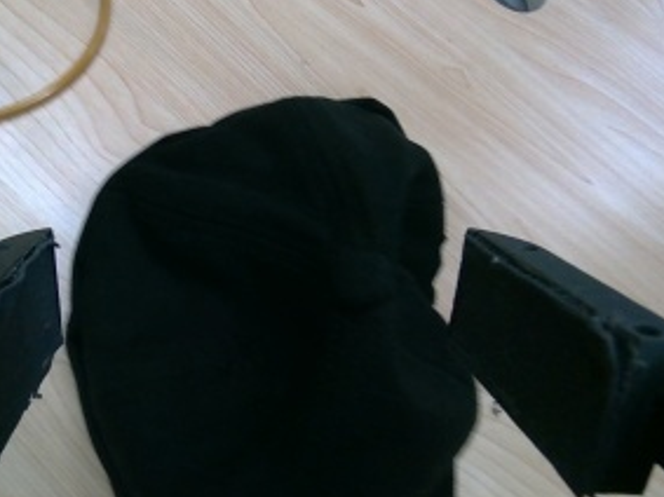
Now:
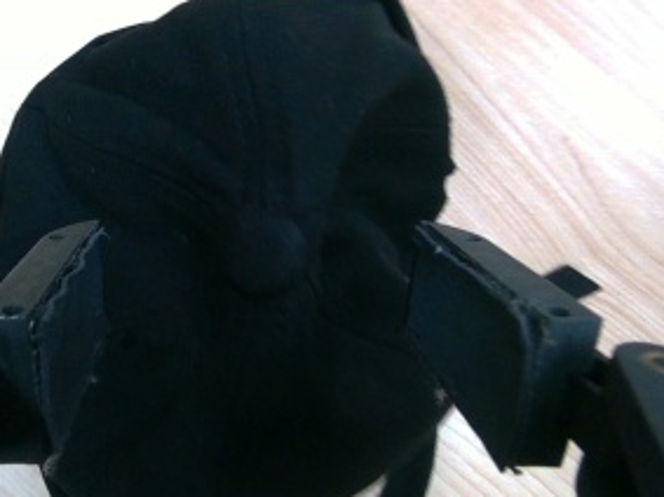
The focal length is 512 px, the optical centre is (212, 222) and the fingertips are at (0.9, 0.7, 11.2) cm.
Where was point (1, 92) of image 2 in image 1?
[62, 183]
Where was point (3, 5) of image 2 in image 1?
[65, 113]
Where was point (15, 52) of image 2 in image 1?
[75, 150]
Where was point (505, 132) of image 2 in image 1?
[472, 215]
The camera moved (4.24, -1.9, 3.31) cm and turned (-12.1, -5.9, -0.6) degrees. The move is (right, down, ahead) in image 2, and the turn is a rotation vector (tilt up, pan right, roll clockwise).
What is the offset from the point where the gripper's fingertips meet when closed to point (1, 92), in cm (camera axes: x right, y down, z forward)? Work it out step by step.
Match in image 1: (62, 183)
Lens distortion: small
Without the rotation = (62, 183) rotated by (12.1, 5.9, 0.6) degrees = (114, 72)
Shift in x = 114 − 1 = 113 px
Pixels from centre = 114 − 212 = -98 px
Depth = (focal length × move right − pixels from centre × move ahead) ÷ shift = (512 × 4.24 − (-98) × 3.31) ÷ 113 = (2170.88 − (-324.38)) ÷ 113 = 2495.26 ÷ 113 = 22.1 cm
Right of the camera = (x − centre x) × depth ÷ focal length = (1 − 212) × 22.1 ÷ 512 = -9.1 cm
Down from the camera = (y − centre y) × depth ÷ focal length = (92 − 222) × 22.1 ÷ 512 = -5.6 cm
Offset = (right, down, depth) − fingertips = (-9.1, -5.6, 22.1) − (0.9, 0.7, 11.2) = (-10.0, -6.3, 10.9) cm
Would closing now pinch that exact spot? no
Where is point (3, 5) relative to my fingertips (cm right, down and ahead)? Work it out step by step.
Match in image 1: (65, 113)
Lens distortion: small
Without the rotation = (65, 113) rotated by (12.1, 5.9, 0.6) degrees = (114, -4)
Shift in x = 114 − 3 = 111 px
Pixels from centre = 114 − 212 = -98 px
Depth = (focal length × move right − pixels from centre × move ahead) ÷ shift = (512 × 4.24 − (-98) × 3.31) ÷ 111 = (2170.88 − (-324.38)) ÷ 111 = 2495.26 ÷ 111 = 22.5 cm
Right of the camera = (x − centre x) × depth ÷ focal length = (3 − 212) × 22.5 ÷ 512 = -9.2 cm
Down from the camera = (y − centre y) × depth ÷ focal length = (5 − 222) × 22.5 ÷ 512 = -9.5 cm
Offset = (right, down, depth) − fingertips = (-9.2, -9.5, 22.5) − (0.9, 0.7, 11.2) = (-10.1, -10.2, 11.3) cm
Would closing now pinch that exact spot? no
